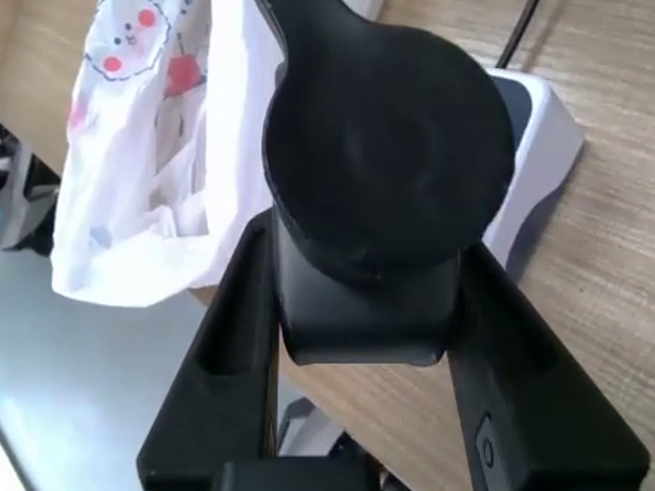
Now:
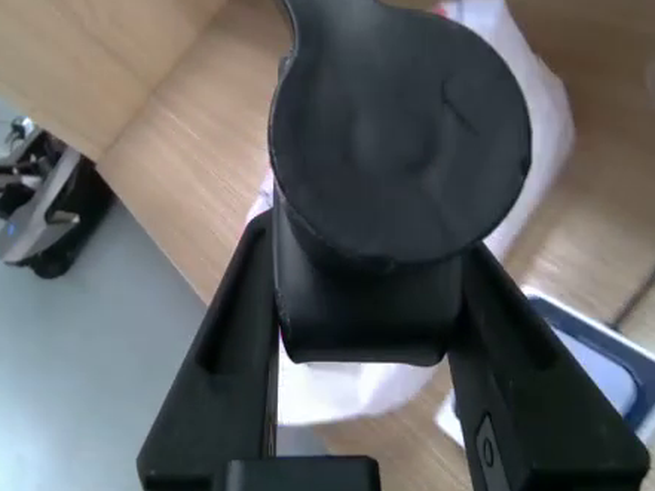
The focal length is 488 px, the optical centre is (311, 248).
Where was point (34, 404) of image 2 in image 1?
[74, 373]
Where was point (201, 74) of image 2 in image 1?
out of view
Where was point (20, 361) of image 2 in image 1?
[51, 338]
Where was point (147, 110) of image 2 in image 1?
[19, 31]
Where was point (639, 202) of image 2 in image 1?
out of view
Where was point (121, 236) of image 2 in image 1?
hidden
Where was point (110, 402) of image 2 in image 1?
[138, 355]
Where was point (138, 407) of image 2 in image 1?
[164, 352]
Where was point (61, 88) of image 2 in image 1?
out of view
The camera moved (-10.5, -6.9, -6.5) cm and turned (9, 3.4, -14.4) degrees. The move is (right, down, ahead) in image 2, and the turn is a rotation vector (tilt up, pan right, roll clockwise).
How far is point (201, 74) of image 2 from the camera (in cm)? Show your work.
Same point in image 1: out of view, so can't triangulate
Depth by eye ≈ 68.7 cm
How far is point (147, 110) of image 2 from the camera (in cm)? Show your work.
Same point in image 1: (19, 31)
Lens distortion: small
Without the rotation = (19, 31) rotated by (-9, -3.4, 14.4) degrees = (52, 46)
Disparity in x = 52 - 147 = -95 px
Pixels from centre = 52 - 311 = -259 px
Depth = (focal length · move right - pixels from centre · move ahead) / disparity = (488 · (-10.5) - (-259) · (-6.5)) / (-95) = (-5124 - 1683.5) / (-95) = -6807.5 / (-95) = 71.7 cm
